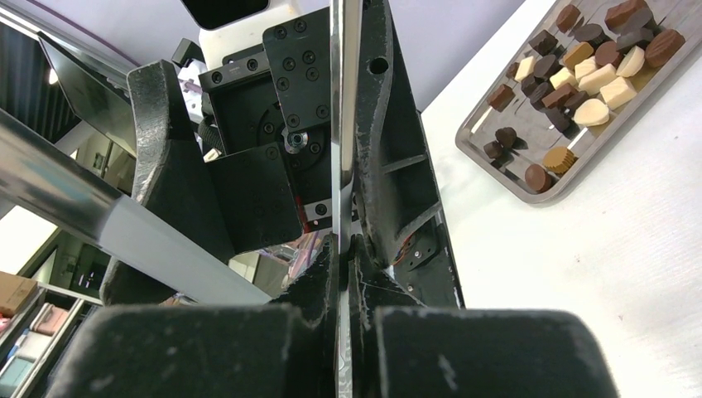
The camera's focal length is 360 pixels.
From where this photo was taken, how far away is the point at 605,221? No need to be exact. 34 cm
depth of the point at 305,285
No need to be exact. 9 cm
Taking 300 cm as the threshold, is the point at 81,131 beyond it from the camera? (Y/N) Y
